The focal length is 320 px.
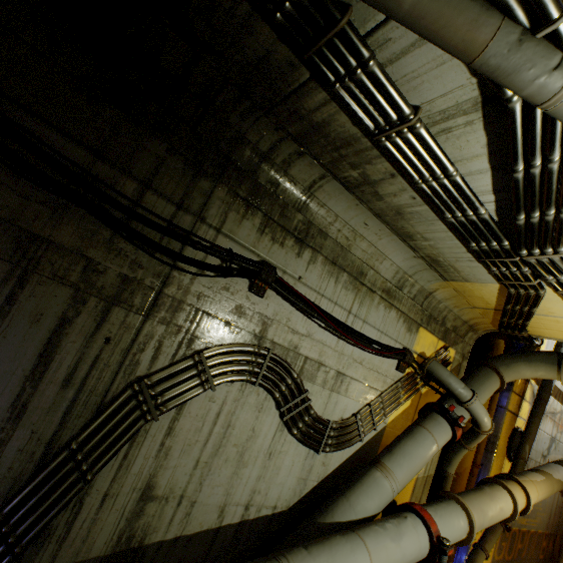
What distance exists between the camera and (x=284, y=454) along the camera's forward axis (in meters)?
4.05

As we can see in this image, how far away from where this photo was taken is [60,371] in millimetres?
2749

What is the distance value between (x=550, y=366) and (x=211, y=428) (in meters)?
5.84

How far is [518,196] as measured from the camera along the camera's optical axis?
259 centimetres

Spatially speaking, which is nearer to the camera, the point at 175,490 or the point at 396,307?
the point at 175,490

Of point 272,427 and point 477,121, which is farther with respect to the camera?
point 272,427

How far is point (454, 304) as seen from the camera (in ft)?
18.5

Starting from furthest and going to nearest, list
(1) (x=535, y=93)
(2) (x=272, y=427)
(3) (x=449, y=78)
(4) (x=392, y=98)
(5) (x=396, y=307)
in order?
(5) (x=396, y=307) → (2) (x=272, y=427) → (4) (x=392, y=98) → (3) (x=449, y=78) → (1) (x=535, y=93)

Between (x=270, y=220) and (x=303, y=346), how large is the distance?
1637mm

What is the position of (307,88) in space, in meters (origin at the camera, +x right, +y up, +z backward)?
(0.22, 1.60, -2.69)

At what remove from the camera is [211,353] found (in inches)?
133

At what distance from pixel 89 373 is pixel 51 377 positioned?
0.27 metres

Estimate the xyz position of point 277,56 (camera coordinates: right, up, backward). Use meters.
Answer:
(-0.02, 1.75, -2.52)

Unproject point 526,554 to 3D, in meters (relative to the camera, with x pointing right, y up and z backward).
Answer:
(6.87, -7.65, -8.74)

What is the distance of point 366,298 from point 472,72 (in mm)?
3121

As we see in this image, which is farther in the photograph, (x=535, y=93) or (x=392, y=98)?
(x=392, y=98)

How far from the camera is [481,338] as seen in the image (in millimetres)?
6680

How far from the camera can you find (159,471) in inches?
127

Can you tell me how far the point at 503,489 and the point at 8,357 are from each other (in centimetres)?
698

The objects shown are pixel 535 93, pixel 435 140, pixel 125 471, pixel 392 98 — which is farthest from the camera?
pixel 125 471

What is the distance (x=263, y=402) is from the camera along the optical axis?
3.85m

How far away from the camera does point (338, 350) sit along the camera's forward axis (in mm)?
4464

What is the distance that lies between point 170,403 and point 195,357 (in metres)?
0.50
